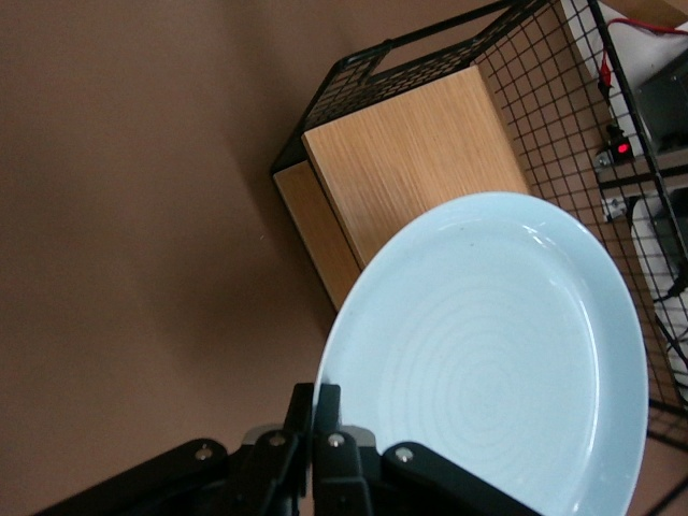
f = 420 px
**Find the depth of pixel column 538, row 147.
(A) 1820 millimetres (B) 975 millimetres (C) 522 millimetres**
(C) 522 millimetres

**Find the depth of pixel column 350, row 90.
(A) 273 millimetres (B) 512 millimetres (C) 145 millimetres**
(A) 273 millimetres

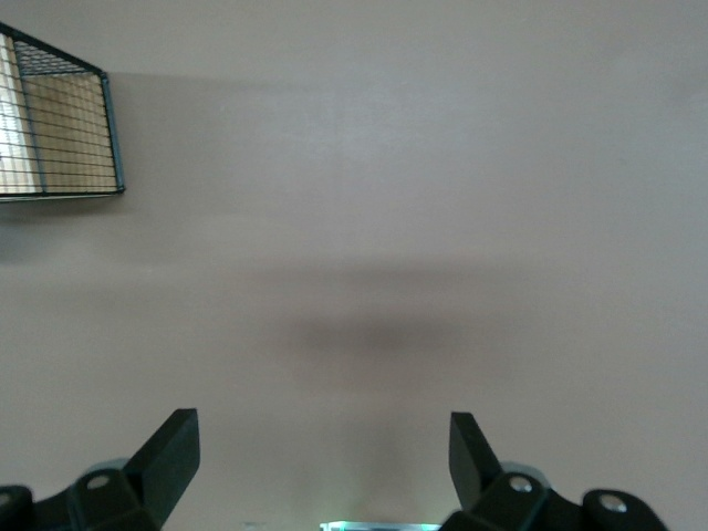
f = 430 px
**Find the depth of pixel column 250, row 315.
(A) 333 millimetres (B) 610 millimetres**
(B) 610 millimetres

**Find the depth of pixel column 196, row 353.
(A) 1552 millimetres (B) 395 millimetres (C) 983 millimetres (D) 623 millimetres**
(D) 623 millimetres

